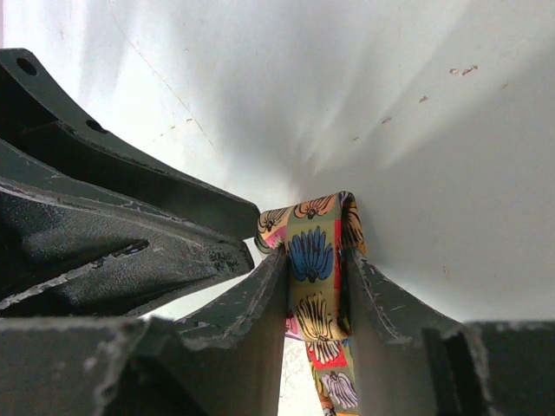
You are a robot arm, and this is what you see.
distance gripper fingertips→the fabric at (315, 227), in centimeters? Around 1.9 centimeters.
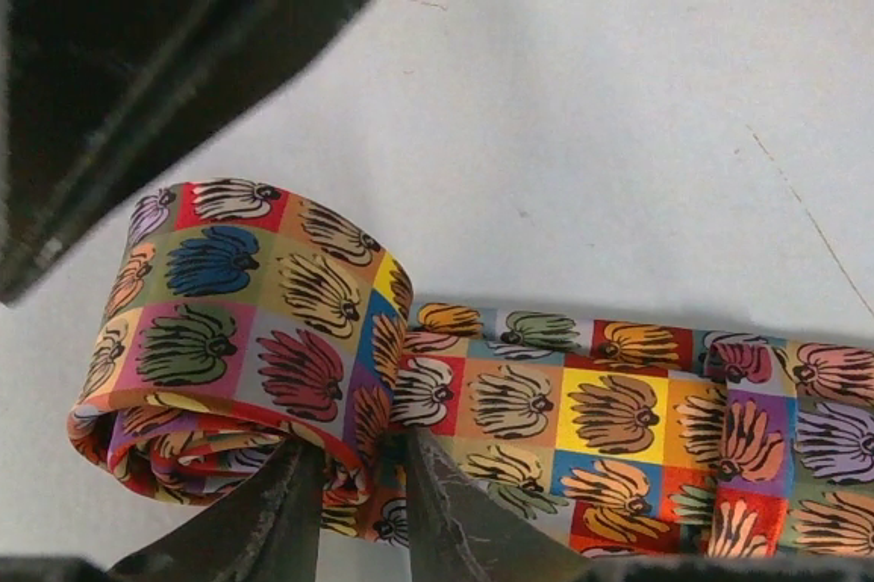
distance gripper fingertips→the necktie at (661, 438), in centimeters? Around 6.7 centimeters.
